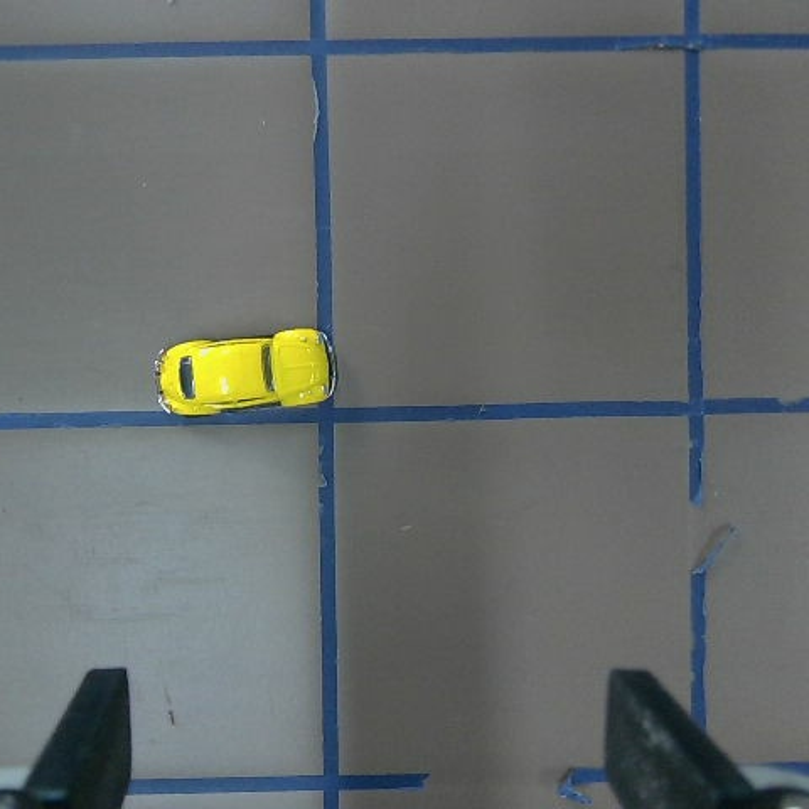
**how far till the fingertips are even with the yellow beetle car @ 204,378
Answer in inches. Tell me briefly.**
The gripper's remaining advance to be level with the yellow beetle car @ 204,378 is 12.4 inches.

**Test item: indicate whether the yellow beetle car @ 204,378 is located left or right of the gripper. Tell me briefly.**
To line up with the yellow beetle car @ 204,378, the gripper must shift left.

